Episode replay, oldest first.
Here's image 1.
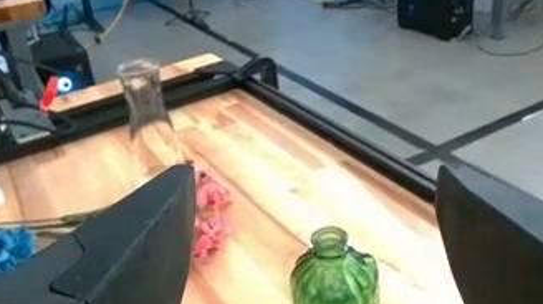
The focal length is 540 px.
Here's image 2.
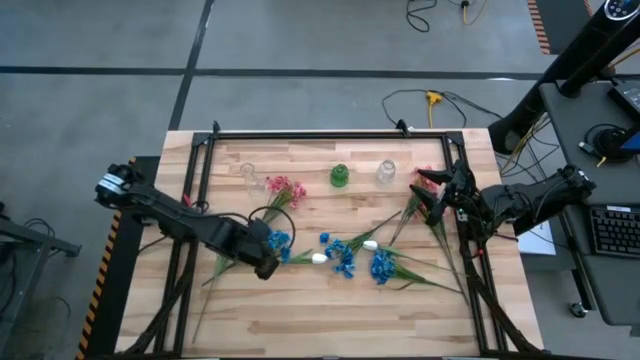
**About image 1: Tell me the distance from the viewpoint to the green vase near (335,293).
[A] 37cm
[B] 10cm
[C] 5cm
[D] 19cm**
A

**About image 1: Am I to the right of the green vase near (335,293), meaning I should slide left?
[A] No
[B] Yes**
A

